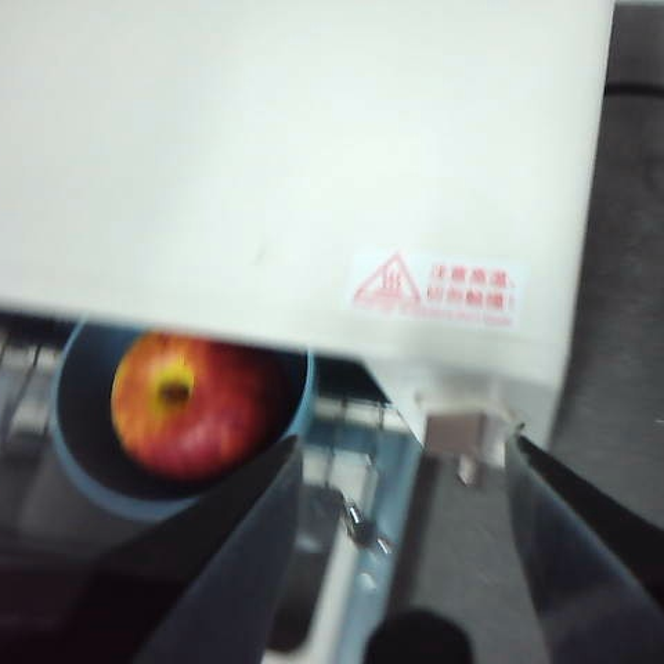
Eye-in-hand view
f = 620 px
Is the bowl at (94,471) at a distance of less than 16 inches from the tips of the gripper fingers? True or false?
True
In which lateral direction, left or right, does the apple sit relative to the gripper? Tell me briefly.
Left, I think.
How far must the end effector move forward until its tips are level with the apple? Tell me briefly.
Looks like 4.5 inches.
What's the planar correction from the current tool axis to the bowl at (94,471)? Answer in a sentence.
Move the gripper 5.1 inches to the left and 3.0 inches down.
